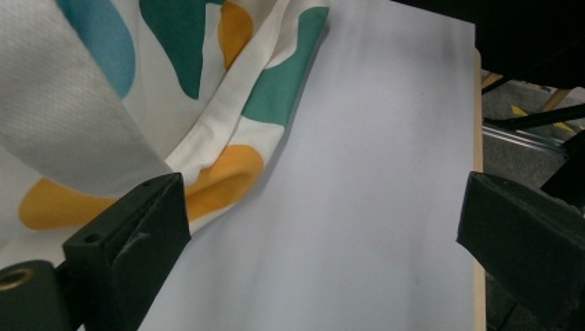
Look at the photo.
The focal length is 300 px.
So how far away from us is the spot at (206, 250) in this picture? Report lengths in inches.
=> 7.3 inches
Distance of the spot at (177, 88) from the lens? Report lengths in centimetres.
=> 17.7 centimetres
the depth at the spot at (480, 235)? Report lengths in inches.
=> 2.6 inches
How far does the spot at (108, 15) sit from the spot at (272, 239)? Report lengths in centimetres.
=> 14.5 centimetres
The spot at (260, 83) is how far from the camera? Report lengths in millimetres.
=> 248 millimetres
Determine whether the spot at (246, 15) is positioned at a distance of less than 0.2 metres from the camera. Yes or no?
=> no
